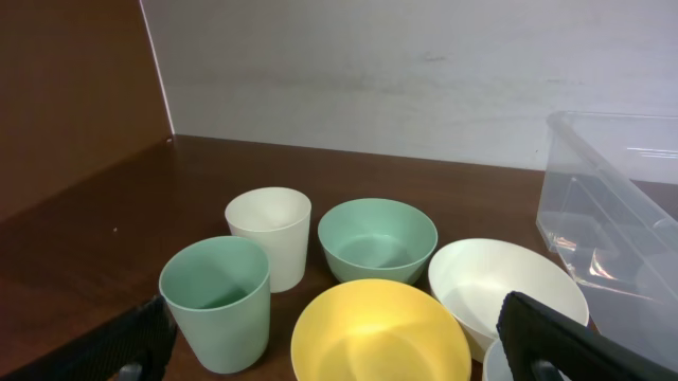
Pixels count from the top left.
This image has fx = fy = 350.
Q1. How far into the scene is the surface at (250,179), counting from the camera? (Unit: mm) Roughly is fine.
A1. 554mm

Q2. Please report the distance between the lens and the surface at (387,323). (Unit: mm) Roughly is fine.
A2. 289mm

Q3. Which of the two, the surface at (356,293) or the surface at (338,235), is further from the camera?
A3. The surface at (338,235)

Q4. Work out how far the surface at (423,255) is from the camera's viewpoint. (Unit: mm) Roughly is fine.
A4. 348mm

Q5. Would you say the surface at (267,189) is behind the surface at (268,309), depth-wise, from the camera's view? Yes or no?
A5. Yes

